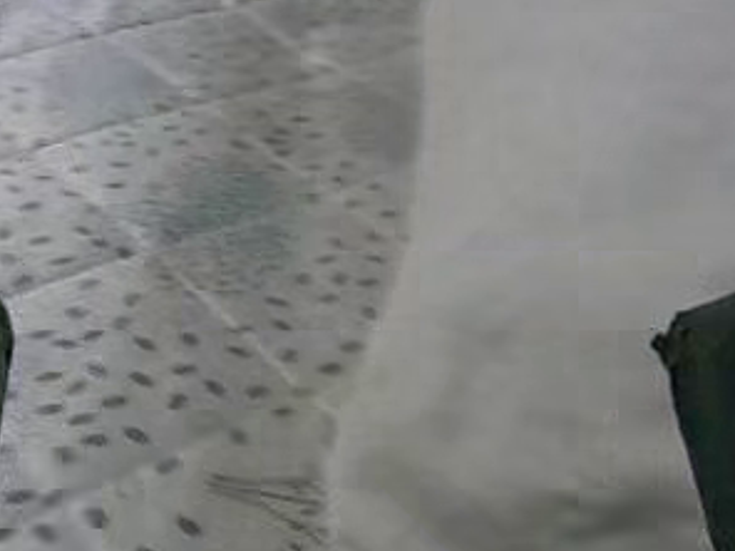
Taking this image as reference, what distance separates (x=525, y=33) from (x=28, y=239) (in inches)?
8.75

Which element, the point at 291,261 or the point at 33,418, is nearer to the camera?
the point at 33,418

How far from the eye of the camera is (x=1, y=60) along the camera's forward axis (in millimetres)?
554

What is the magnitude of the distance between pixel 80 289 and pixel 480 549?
211mm

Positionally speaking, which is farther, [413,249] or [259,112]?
[259,112]

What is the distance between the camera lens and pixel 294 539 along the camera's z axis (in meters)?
0.304

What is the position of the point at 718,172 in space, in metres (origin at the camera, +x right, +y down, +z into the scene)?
(0.082, -0.024, 0.247)

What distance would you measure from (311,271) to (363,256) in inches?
1.03

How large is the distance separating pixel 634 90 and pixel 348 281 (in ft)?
0.554

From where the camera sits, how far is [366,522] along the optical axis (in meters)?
0.262

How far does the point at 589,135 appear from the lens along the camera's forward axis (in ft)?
0.887

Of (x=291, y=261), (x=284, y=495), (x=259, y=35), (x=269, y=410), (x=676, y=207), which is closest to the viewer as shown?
(x=676, y=207)

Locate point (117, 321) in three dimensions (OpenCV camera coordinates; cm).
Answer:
(-9.5, 1.8, 37.7)

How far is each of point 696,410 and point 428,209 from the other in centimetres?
20.1

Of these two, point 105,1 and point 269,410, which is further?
point 105,1

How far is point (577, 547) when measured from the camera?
237mm

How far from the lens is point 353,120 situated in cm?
53.2

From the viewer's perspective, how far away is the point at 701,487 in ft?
0.328

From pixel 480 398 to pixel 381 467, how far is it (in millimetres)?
33

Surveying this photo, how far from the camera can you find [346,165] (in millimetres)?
496

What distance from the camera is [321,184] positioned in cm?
47.9

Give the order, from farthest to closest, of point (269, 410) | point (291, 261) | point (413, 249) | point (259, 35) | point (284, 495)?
point (259, 35) > point (291, 261) > point (269, 410) > point (284, 495) > point (413, 249)

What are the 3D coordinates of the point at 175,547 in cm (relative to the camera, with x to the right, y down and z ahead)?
(-5.7, 8.1, 29.6)
